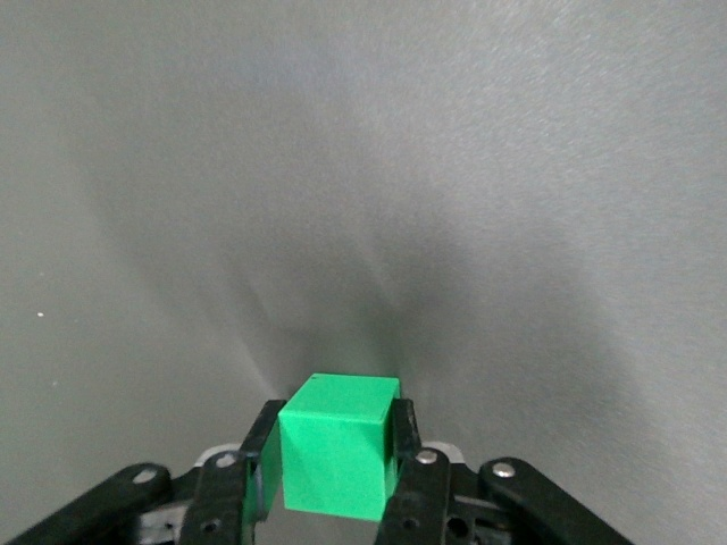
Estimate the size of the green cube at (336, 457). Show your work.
True size ≈ 4.6 cm
Opposite edges: (334, 515), (339, 375)
Apparent size = √((339 − 334)² + (515 − 375)²) = 140 px
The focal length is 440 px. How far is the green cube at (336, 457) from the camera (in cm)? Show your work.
Distance from the camera = focal length × true size ÷ apparent size = 440 × 4.6 ÷ 140 = 14.5 cm
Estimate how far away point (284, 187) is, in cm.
16.2
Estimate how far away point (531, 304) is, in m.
0.146
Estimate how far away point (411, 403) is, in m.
0.156
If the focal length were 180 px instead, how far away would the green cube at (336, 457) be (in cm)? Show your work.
Distance from the camera = focal length × true size ÷ apparent size = 180 × 4.6 ÷ 140 = 5.9 cm
